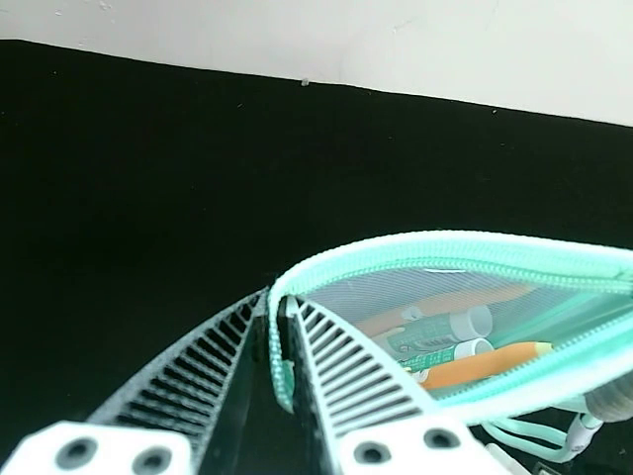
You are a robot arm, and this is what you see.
### Answer this for the image: the spot at pixel <3, 390> closer to the camera than the spot at pixel <141, 456>?
No

### Please report the distance between the lens and the spot at pixel <357, 56>. [centimeters]
36.7

### Distance from camera to the spot at pixel <111, 253>: does it exceed 72 cm?
No

### From the camera, how far is the spot at pixel <502, 196> in centimeters?
33.7

### How far into the scene is the spot at pixel <414, 154>, counting from the camera in centimeters?
34.6

### What is the Euclidean distance between the spot at pixel <357, 56> and the spot at pixel <86, 332> in centimeters?
29.4

### how far away is the spot at pixel <111, 253> from the spot at pixel <141, 456>
[centimeters]
28.3

